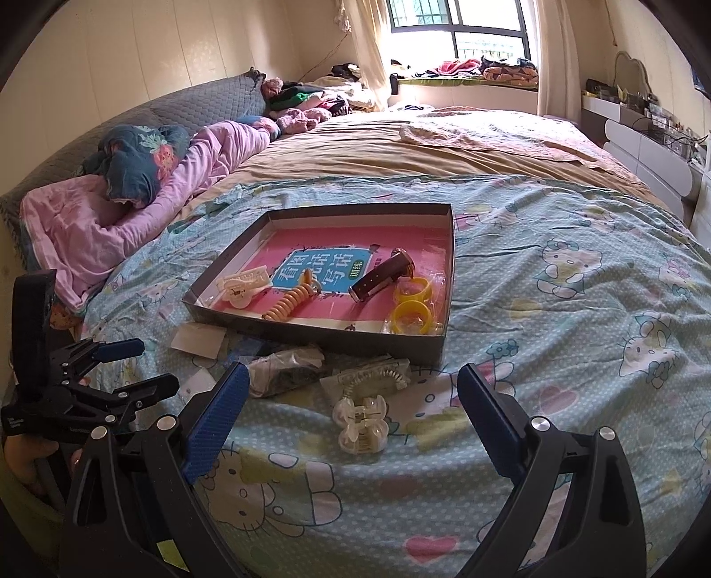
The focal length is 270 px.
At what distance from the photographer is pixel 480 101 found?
195.8cm

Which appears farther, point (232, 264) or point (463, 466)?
point (232, 264)

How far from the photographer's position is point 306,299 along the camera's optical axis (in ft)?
0.998

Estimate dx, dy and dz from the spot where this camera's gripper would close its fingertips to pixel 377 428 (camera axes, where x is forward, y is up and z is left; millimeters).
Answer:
(39, -56, -15)

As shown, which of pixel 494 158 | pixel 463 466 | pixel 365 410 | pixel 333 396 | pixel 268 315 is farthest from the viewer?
pixel 494 158

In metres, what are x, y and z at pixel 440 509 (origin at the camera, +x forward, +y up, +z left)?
(0.126, -0.138, -0.055)

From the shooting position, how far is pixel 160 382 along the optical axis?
0.151 metres

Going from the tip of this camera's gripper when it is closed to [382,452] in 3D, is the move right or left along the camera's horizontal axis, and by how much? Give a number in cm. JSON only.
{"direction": "right", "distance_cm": 2.0}

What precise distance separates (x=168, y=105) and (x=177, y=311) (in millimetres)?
1703

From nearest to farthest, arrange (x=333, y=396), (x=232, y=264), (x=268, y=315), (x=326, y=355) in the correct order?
1. (x=333, y=396)
2. (x=326, y=355)
3. (x=268, y=315)
4. (x=232, y=264)

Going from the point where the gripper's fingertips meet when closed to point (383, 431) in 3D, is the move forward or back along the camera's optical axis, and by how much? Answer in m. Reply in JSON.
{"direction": "forward", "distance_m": 0.039}

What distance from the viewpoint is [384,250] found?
0.347 meters

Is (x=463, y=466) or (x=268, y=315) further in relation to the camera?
(x=268, y=315)

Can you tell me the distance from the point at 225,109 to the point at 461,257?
6.557 ft

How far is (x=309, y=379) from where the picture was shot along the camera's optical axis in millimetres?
224

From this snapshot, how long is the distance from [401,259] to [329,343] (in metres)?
0.106

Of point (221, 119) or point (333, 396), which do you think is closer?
point (333, 396)

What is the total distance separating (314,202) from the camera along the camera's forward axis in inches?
20.45

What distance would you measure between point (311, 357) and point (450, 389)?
117 mm

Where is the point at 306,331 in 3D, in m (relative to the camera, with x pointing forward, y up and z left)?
(0.229, -0.033, 0.040)

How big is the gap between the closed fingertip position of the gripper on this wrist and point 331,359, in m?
0.115

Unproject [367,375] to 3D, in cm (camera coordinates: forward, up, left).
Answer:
(20.4, -6.4, -1.1)

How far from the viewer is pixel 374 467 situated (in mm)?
151

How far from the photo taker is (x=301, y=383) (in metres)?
0.221

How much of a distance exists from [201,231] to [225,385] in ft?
1.917

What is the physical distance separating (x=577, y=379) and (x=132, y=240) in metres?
0.869

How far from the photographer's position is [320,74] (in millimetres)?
2170
